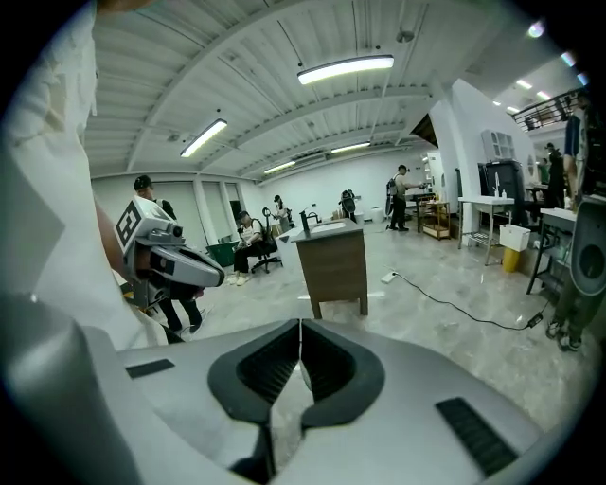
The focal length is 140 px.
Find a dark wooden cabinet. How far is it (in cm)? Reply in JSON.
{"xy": [333, 270], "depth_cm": 100.7}
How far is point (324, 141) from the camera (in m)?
3.290
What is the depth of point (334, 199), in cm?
479.0
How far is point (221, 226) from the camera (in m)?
4.039
